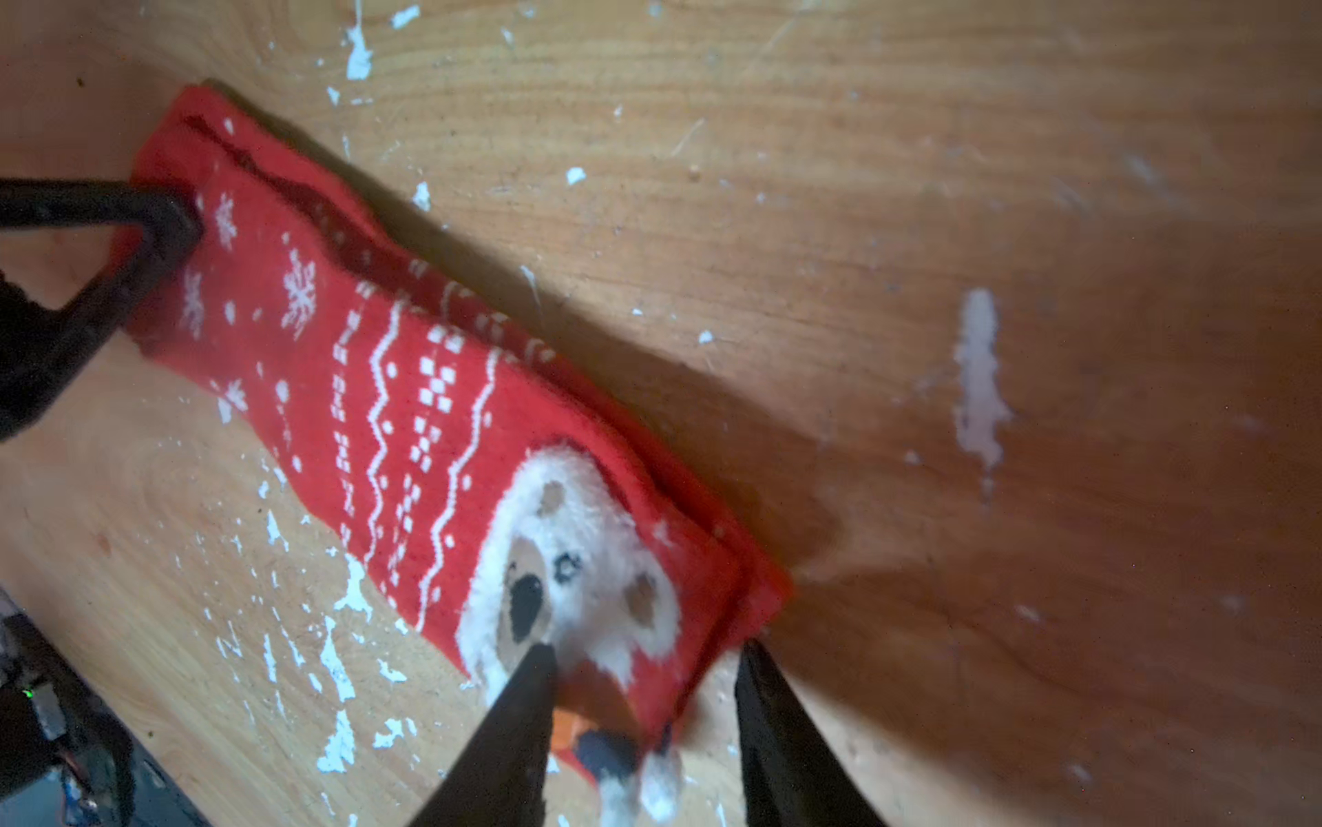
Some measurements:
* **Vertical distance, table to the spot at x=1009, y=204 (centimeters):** 0.0
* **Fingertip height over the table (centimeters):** 1.7
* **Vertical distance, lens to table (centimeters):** 9.6
